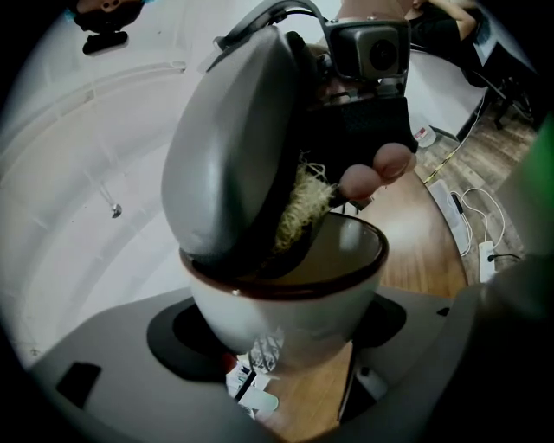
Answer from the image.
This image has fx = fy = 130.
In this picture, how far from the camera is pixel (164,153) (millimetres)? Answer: 1800 mm
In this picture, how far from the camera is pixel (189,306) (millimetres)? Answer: 58 mm
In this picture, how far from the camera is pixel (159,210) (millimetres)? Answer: 2415 mm
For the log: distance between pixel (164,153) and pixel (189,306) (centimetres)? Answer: 298.3 cm
